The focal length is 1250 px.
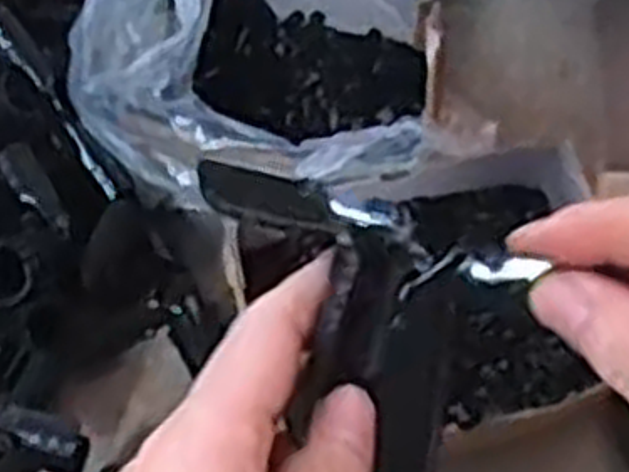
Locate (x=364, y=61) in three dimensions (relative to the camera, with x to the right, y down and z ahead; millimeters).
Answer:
(34, -119, 848)

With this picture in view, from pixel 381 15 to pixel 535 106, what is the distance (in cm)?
12.2

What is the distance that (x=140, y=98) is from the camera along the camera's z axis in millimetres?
697

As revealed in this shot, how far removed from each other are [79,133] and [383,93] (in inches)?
8.48

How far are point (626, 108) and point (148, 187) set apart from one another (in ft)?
1.10

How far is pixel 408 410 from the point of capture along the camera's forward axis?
32.8cm

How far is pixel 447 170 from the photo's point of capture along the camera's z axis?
734 millimetres

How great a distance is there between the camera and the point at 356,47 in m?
0.85

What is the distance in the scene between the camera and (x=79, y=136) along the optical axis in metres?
0.74

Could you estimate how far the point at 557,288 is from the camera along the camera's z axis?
31.1cm

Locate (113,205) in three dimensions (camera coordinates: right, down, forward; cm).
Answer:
(-11.9, -1.8, 73.9)

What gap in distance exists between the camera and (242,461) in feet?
0.92

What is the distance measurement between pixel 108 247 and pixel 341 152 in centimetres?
14.6

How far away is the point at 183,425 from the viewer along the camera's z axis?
0.946 ft

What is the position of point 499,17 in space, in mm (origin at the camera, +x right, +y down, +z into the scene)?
(130, -154, 878)

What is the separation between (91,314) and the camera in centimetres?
70.5

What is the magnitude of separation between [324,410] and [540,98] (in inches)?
22.62

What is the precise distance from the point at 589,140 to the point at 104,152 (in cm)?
32.0
